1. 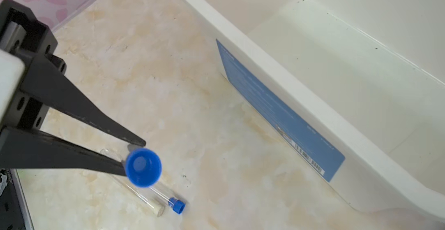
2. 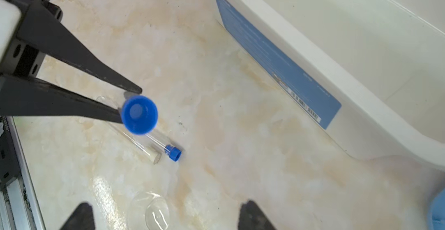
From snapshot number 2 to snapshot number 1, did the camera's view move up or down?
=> up
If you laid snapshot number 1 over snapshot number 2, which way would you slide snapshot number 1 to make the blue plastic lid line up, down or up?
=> up
